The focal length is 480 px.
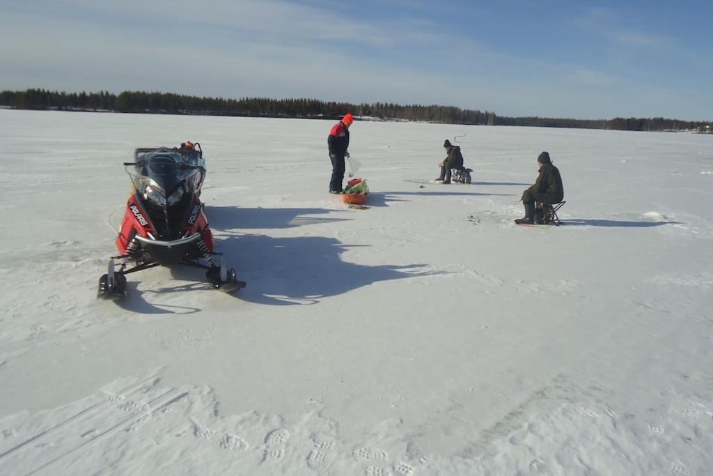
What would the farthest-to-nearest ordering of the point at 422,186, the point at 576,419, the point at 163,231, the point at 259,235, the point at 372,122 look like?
1. the point at 372,122
2. the point at 422,186
3. the point at 259,235
4. the point at 163,231
5. the point at 576,419

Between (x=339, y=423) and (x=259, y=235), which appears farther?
(x=259, y=235)

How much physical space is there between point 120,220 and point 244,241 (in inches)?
87.3

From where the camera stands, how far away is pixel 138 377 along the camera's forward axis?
325 cm

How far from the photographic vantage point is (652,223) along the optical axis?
873 centimetres

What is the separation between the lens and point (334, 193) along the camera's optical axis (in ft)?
33.7

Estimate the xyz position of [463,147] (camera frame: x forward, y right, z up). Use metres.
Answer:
(25.97, 5.72, 4.85)

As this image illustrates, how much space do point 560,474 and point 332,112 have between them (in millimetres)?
80416

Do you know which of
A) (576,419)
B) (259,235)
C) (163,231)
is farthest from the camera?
(259,235)

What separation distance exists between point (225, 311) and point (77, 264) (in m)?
2.16

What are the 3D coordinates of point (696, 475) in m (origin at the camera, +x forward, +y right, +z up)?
(2.57, 1.80, -1.26)

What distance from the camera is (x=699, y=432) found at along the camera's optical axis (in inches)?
114

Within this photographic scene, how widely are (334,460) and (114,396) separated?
1485 millimetres

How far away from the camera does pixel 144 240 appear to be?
457cm

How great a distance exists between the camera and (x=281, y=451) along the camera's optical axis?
2.61 metres

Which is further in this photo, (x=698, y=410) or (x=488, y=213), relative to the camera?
(x=488, y=213)

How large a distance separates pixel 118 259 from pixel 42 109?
69.1 metres

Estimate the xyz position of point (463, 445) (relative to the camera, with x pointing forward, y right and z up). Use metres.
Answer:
(2.71, 0.60, -1.16)

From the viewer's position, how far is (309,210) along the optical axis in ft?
28.5

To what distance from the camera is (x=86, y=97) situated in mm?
69000

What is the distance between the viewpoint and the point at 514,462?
261 centimetres

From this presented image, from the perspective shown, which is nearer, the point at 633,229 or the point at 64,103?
the point at 633,229

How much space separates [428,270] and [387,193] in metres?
5.22
